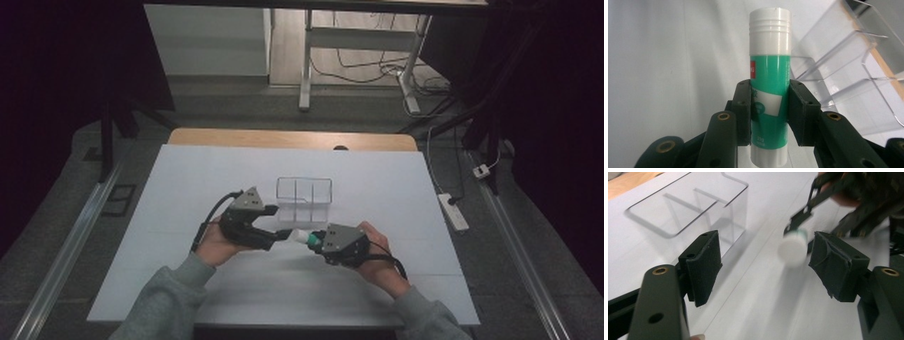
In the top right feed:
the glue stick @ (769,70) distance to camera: 8.6 centimeters
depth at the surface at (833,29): 17.7 centimeters
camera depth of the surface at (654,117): 12.9 centimeters
